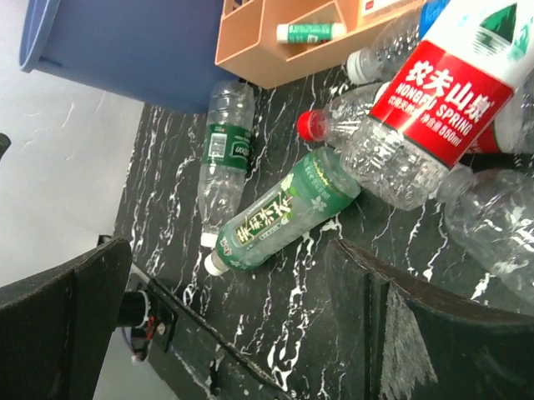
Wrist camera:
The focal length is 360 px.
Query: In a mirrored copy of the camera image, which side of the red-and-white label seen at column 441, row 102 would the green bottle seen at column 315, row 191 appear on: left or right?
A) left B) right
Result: B)
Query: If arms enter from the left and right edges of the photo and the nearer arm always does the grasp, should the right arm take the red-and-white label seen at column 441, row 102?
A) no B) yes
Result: B)
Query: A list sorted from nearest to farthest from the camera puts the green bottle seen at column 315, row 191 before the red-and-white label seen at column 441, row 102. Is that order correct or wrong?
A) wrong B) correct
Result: A)
